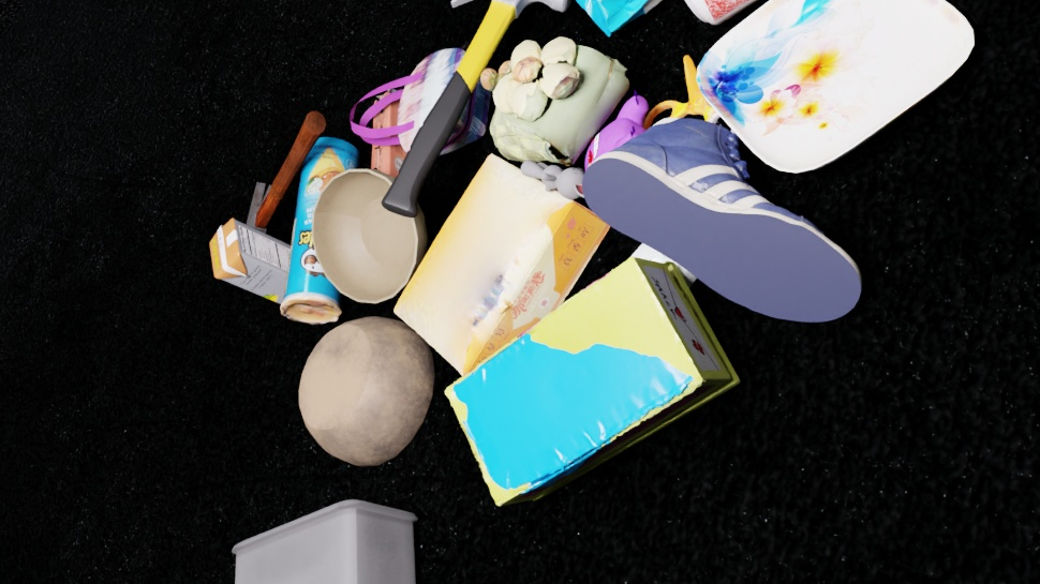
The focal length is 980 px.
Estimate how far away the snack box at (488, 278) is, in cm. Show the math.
Edge pixels: (555, 191), (446, 360)
Actual size parallel to the image plane ≈ 19.8 cm
Apparent size = sqrt((555 - 446)^2 + (360 - 191)^2) = 201 px
Depth = focal length * actual size / apparent size = 980 * 19.8 / 201 = 96.5 cm
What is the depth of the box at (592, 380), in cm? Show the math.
Edge pixels: (471, 451), (704, 315)
Actual size parallel to the image plane ≈ 22.6 cm
Apparent size = sqrt((704 - 471)^2 + (451 - 315)^2) = 270 px
Depth = focal length * actual size / apparent size = 980 * 22.6 / 270 = 82.0 cm
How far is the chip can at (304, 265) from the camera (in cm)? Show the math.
Edge pixels: (336, 138), (308, 324)
Actual size parallel to the image plane ≈ 23.2 cm
Apparent size = sqrt((336 - 308)^2 + (324 - 138)^2) = 188 px
Depth = focal length * actual size / apparent size = 980 * 23.2 / 188 = 120.9 cm
